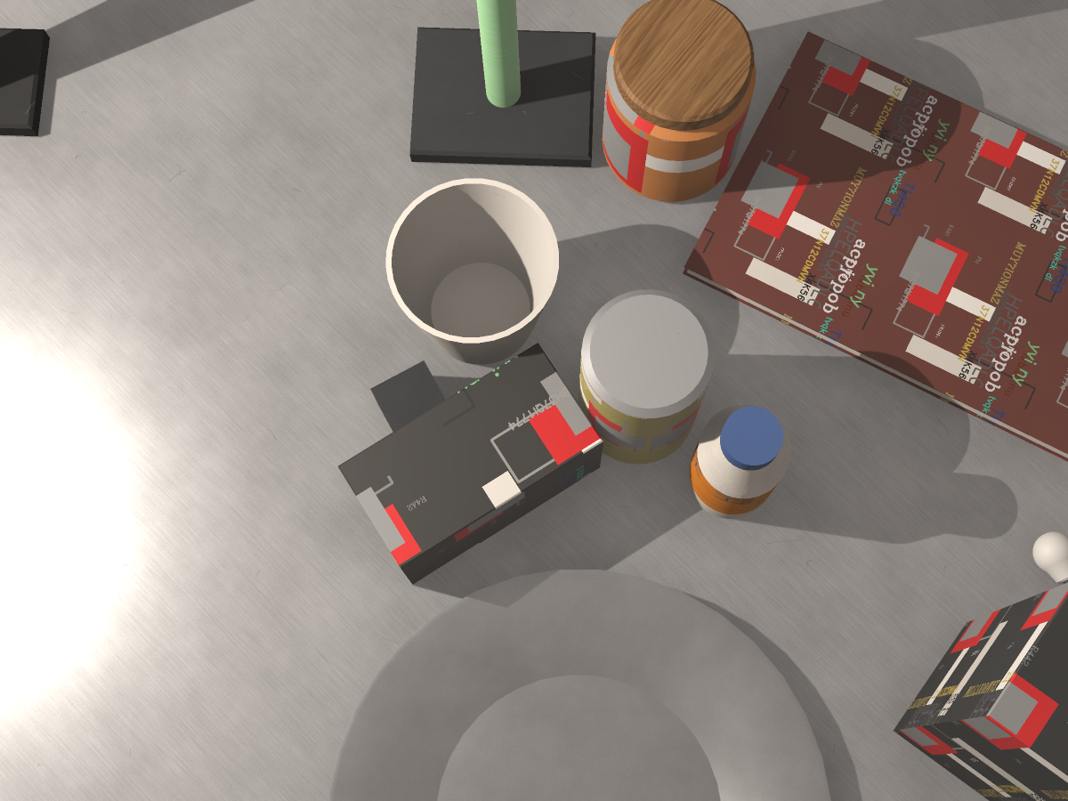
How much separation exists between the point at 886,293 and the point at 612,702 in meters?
0.28

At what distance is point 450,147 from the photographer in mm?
917

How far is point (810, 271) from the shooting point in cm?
89.9

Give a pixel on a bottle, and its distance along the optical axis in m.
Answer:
(739, 461), 0.776 m

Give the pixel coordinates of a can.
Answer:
(644, 374)

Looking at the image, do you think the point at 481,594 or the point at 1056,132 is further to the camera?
the point at 1056,132

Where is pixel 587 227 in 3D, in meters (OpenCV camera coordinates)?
(0.031, -0.101, 0.920)

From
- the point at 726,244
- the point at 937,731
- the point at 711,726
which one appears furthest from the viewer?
the point at 726,244

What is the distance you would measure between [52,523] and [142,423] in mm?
74

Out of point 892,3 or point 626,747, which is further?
point 892,3

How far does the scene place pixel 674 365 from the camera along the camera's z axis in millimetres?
774

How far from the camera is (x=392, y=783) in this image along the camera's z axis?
0.84 metres

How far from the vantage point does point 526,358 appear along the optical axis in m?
0.83

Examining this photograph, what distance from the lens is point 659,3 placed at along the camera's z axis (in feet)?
2.72

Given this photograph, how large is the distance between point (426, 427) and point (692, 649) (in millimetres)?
187

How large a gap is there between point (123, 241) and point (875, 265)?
1.425 ft

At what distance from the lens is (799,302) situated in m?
0.90

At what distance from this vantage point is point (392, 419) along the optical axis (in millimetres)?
861

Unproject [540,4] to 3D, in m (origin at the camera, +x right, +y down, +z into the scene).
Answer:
(0.004, -0.239, 0.954)
